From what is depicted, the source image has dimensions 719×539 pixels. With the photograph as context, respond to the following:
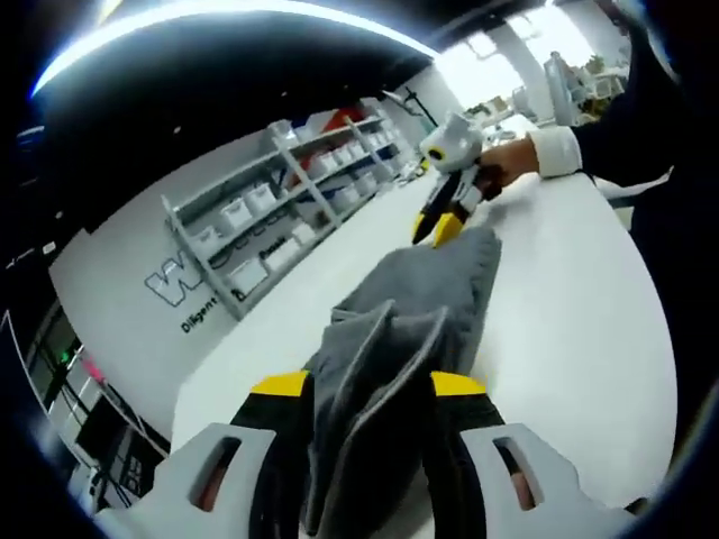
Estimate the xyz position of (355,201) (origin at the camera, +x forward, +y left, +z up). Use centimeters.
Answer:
(321.8, 11.0, 92.8)

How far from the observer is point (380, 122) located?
4346mm

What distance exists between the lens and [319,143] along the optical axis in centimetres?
313.4

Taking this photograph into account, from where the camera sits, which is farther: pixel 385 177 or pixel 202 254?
pixel 385 177

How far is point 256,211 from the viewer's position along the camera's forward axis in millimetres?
2168

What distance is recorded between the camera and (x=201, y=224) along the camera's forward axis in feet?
7.39

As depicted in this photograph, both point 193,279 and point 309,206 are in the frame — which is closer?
point 193,279

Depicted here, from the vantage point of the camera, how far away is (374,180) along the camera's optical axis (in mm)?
3633

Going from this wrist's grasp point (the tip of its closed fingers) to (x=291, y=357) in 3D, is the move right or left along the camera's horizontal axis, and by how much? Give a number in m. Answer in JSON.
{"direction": "left", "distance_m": 0.113}

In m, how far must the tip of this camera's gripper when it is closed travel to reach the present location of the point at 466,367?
0.08

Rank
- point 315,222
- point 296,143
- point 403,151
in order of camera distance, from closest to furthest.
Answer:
point 296,143
point 315,222
point 403,151

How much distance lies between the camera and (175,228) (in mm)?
2062

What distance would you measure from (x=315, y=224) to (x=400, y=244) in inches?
114.45

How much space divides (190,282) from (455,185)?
272.3cm

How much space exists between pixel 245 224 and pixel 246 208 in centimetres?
23.6

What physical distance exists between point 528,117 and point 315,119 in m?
3.54

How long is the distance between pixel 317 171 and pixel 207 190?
155.4cm

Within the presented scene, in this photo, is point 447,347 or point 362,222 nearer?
point 447,347

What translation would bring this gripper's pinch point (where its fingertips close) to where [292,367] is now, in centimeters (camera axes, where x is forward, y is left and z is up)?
(19.7, 10.2, -9.7)

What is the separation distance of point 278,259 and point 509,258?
8.391 ft

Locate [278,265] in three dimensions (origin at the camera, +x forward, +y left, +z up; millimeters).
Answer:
(2509, 939, 33)

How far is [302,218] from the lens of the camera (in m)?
3.15

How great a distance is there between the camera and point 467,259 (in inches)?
8.51

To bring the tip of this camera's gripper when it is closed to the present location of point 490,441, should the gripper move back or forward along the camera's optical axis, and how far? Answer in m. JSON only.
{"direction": "back", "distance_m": 0.066}

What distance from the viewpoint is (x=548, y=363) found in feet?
0.35

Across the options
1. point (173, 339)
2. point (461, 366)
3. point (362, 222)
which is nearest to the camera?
point (461, 366)

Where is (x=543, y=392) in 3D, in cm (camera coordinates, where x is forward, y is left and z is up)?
(9.6, -10.6, -7.3)
